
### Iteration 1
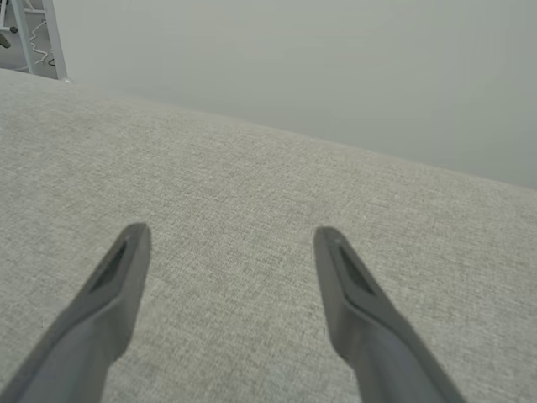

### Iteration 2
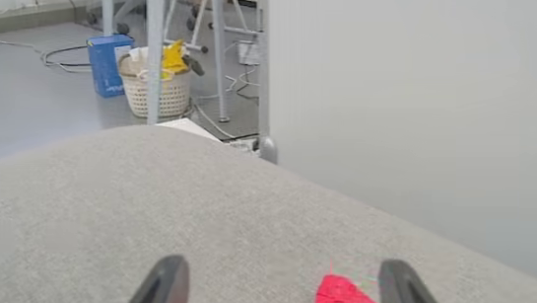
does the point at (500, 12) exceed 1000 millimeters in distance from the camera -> No.
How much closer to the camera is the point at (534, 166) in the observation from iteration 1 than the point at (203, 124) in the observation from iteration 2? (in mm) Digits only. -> 1150
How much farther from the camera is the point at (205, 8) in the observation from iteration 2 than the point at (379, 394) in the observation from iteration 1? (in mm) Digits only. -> 2652
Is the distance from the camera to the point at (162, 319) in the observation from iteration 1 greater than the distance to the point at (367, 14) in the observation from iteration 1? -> No.
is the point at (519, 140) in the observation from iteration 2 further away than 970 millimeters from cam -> No.
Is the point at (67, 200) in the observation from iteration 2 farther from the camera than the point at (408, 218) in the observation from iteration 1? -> Yes.
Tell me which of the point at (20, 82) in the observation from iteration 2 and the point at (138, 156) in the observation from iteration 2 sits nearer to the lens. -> point at (138, 156) in the observation from iteration 2
